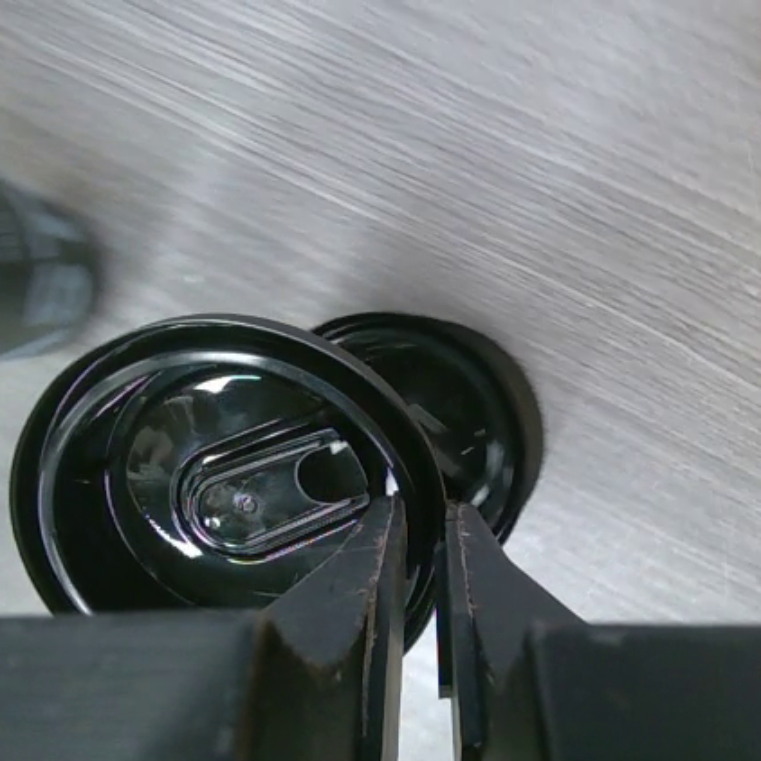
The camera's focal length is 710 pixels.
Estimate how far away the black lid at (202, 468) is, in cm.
14.1
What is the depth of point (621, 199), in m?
0.274
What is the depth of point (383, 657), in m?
0.088
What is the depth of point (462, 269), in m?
0.282
